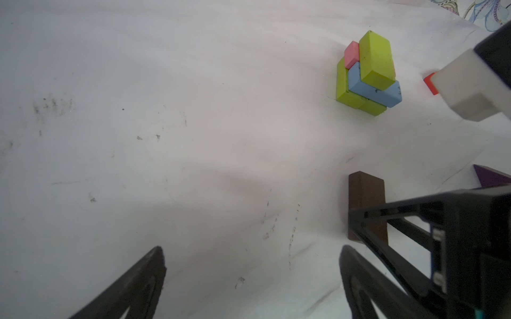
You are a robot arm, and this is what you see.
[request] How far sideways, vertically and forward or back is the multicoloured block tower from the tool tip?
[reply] 12.8 centimetres right; 6.3 centimetres up; 14.3 centimetres forward
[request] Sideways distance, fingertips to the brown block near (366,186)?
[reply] 10.8 centimetres right
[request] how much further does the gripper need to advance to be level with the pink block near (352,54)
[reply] 17.3 centimetres
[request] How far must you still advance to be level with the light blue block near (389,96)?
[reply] 14.5 centimetres
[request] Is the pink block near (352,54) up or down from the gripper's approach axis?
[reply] up
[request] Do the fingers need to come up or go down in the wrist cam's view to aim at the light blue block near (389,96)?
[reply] up
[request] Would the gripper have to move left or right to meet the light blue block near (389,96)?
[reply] right
